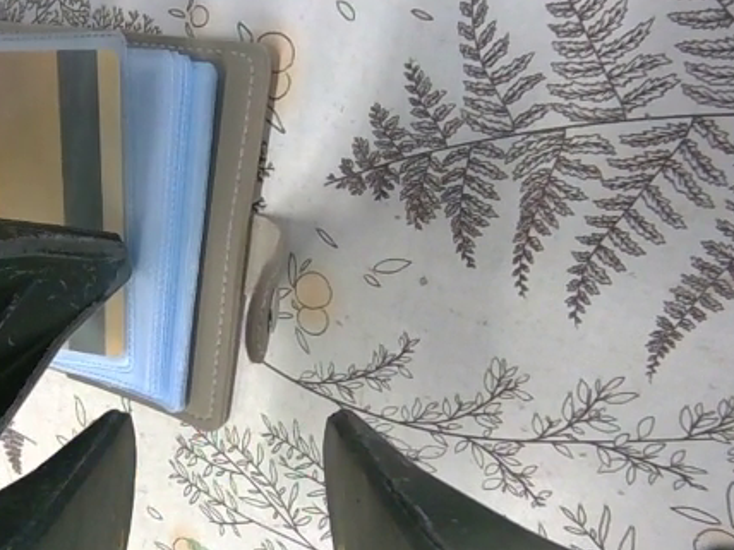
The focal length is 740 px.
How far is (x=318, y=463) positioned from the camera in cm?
19.7

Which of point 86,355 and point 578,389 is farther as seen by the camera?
point 86,355

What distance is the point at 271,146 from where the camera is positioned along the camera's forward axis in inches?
7.51

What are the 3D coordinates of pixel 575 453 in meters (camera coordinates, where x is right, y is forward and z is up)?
(0.045, 0.173, -0.040)

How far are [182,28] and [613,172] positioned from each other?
4.41 inches

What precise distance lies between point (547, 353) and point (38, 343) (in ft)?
0.397

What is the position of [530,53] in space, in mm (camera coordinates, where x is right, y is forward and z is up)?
(33, 167, 46)

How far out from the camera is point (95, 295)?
0.603 ft

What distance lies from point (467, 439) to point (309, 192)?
0.071 meters

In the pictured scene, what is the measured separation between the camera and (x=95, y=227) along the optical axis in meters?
0.193

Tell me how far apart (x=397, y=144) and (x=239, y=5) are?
5.5cm

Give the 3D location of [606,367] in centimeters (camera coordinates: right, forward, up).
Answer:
(5.0, 16.9, -2.0)

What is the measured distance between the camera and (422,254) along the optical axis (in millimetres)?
180

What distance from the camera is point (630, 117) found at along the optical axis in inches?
6.38

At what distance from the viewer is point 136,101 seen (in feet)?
0.615

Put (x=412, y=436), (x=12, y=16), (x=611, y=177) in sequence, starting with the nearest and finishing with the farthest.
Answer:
(x=611, y=177) → (x=412, y=436) → (x=12, y=16)

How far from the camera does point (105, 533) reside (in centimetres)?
10.7

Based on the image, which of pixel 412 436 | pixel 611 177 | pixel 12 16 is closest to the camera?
pixel 611 177

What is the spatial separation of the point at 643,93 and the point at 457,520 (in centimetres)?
10.5

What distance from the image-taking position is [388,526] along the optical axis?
8.7cm

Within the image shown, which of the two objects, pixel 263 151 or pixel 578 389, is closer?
pixel 578 389

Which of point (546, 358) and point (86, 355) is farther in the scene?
point (86, 355)

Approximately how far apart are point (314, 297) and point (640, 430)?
3.14 inches
